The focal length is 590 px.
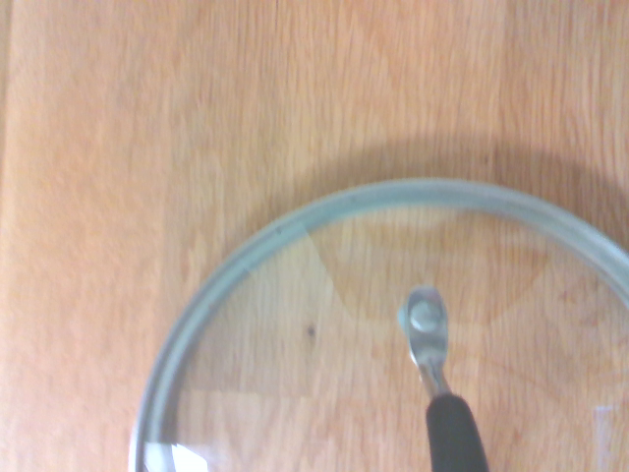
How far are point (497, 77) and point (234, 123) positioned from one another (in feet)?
0.264

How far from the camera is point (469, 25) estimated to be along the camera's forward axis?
0.180 meters

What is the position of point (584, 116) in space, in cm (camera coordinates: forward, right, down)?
(17.9, 8.0, -3.4)

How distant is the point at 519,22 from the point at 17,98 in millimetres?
152

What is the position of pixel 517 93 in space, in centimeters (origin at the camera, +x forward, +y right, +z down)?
(18.0, 6.0, -4.1)

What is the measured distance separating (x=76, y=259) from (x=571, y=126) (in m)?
0.155

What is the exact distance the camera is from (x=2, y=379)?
0.602ft

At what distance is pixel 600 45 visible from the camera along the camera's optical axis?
18.0cm

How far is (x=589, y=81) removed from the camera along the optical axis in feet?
0.590

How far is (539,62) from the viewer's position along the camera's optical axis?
180mm

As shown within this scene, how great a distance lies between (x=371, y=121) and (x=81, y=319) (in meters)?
0.107

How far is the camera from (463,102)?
181 millimetres

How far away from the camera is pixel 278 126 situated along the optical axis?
7.16 inches

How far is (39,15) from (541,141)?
0.155m

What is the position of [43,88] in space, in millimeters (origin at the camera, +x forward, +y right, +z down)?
(181, -82, -43)

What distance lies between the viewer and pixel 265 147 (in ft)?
0.598

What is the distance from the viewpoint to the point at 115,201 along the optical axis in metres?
0.183
